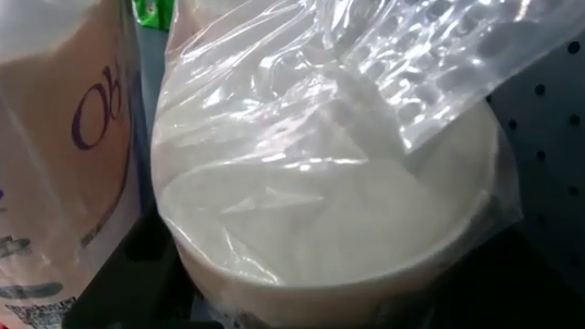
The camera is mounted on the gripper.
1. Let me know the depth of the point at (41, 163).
roughly 10.0 centimeters
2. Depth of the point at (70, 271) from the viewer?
roughly 13.8 centimeters
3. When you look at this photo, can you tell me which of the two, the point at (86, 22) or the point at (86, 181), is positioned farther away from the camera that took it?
the point at (86, 181)
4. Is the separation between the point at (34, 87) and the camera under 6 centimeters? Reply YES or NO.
NO
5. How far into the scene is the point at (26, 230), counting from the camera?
roughly 11.2 centimeters
